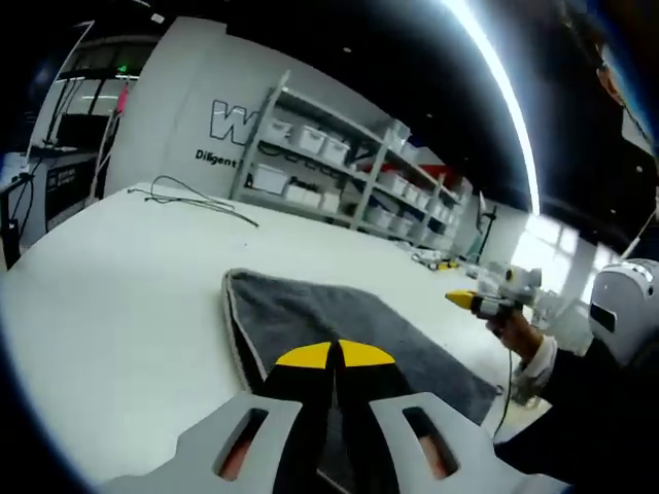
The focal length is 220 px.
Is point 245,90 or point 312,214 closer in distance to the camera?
point 245,90

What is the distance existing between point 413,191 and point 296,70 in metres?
2.787

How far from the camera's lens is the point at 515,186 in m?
3.685

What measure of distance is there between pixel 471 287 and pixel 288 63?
3.423 m

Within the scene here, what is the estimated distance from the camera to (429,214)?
3.928m

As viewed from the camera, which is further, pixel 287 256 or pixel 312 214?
pixel 312 214

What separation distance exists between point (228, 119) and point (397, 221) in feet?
10.671

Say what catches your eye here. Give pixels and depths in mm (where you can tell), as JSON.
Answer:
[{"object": "shelves", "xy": [340, 175]}, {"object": "white table", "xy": [124, 278]}, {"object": "dark grey towel", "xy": [340, 324], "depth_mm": 313}]

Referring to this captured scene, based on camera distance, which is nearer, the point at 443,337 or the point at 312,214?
the point at 443,337

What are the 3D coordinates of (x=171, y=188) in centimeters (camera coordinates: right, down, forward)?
(-75.4, -26.8, 78.8)

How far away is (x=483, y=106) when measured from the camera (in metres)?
2.001

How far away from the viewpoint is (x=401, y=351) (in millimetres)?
291

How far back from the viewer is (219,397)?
13.9cm

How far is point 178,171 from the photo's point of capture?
2199 mm

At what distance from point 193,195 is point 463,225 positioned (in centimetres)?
634.4

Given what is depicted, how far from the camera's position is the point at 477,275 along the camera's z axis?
58.05 inches

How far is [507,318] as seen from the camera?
27.8 cm

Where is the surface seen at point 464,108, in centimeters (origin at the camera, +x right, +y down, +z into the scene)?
(192.8, -201.5, 228.6)
